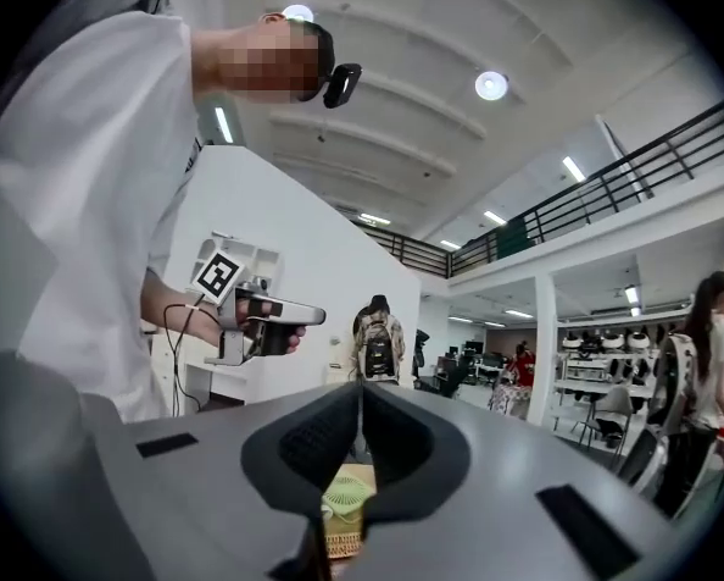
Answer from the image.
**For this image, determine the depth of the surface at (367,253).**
97.4 in.

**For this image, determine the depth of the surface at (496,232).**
132.6 in.

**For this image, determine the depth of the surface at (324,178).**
237.7 in.

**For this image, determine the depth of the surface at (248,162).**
90.6 in.

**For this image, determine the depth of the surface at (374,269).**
96.8 in.

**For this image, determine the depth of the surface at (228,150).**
88.7 in.

